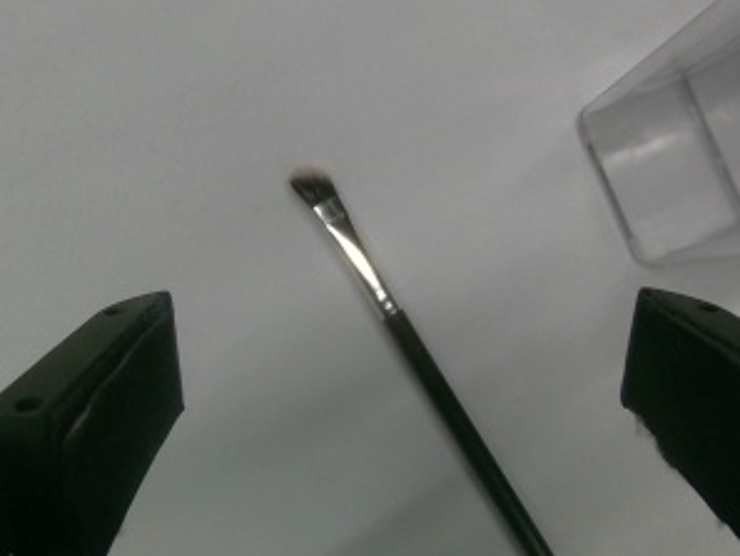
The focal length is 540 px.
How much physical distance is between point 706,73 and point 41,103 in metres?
0.219

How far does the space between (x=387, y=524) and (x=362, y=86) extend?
13.8 cm

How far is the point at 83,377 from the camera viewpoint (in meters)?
0.066

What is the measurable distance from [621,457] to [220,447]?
4.98 inches

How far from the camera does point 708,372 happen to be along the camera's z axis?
0.080m

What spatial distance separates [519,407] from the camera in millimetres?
172

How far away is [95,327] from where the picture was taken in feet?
0.260

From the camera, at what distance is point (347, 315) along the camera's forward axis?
16.8cm

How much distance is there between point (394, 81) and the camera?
0.176 m

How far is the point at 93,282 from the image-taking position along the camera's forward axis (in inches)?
6.27

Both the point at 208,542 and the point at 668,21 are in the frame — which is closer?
the point at 208,542

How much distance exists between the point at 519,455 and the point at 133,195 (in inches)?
5.68

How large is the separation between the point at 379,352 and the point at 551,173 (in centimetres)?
8.2

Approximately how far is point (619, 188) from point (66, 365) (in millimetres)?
170

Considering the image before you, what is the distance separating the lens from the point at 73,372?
67 millimetres

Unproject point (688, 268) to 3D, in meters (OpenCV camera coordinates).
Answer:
(0.107, -0.003, 0.184)

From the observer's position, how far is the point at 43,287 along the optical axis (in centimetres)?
15.7

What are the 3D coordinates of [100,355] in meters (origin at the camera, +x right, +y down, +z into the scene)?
(-0.036, 0.010, 0.071)

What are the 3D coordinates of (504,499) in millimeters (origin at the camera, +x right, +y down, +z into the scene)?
(42, 69, 168)
